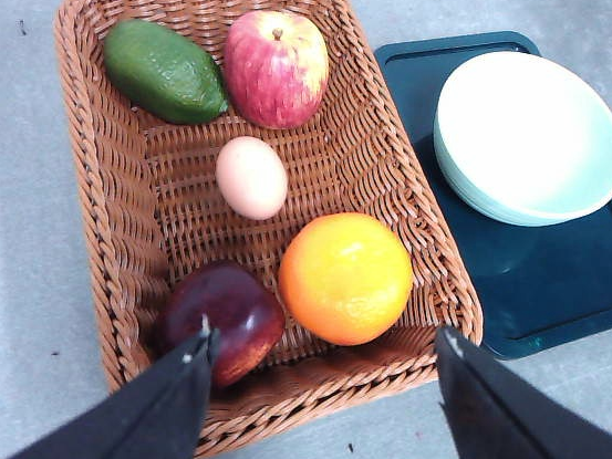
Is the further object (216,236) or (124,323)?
(216,236)

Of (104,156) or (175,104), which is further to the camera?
(175,104)

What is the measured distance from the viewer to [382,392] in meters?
0.26

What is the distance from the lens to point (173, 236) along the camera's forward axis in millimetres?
331

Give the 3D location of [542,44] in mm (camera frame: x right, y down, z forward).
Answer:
(225, -176, 468)

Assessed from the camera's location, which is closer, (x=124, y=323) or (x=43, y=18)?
(x=124, y=323)

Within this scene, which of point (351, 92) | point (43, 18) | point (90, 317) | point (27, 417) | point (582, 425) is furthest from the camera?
point (43, 18)

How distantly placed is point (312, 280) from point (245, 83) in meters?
0.14

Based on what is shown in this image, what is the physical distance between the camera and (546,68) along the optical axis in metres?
0.38

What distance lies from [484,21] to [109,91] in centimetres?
34.1

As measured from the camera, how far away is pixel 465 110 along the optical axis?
388 millimetres

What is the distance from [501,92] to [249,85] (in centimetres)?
20.6

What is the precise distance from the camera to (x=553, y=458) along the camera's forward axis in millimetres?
72

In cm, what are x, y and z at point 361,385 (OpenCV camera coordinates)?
(2.9, 8.1, 26.1)

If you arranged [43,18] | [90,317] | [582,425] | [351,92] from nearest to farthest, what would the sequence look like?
1. [582,425]
2. [90,317]
3. [351,92]
4. [43,18]

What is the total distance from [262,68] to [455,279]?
0.17 meters

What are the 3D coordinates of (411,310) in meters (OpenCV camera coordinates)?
(0.065, 0.050, 0.310)

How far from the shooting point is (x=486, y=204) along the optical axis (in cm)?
33.6

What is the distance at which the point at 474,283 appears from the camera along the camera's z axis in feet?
1.18

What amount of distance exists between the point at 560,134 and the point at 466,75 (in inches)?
3.74

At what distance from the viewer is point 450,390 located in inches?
4.38

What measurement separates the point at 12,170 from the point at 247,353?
21.4 centimetres

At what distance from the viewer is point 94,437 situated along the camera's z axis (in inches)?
3.19
